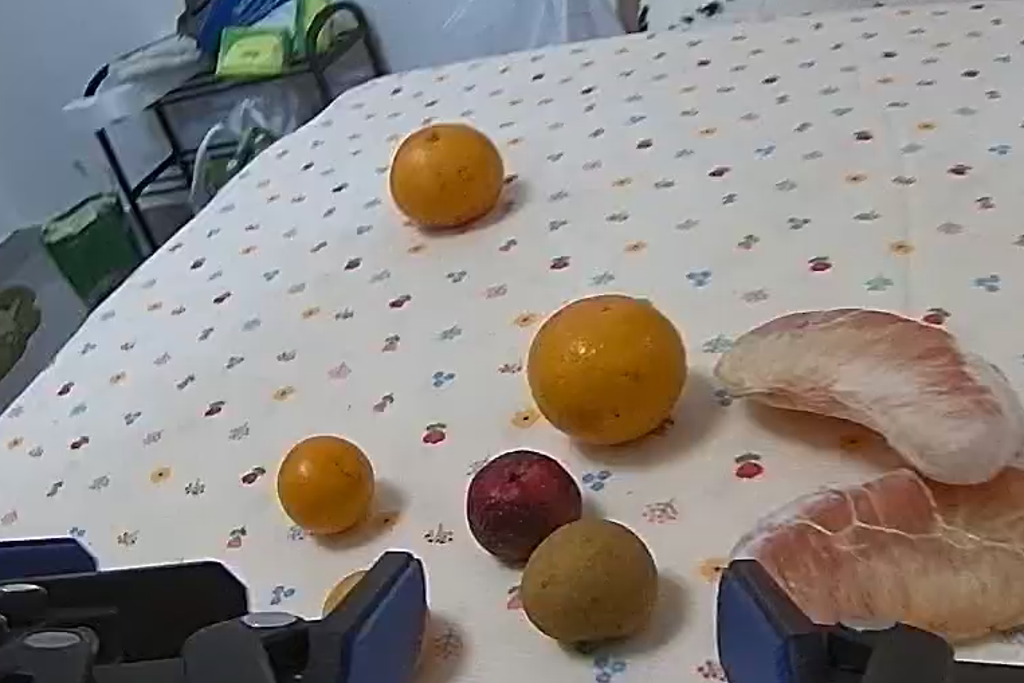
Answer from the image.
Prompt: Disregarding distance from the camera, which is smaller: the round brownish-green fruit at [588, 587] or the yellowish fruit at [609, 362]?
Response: The round brownish-green fruit

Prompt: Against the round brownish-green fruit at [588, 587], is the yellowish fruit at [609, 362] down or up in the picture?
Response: Up

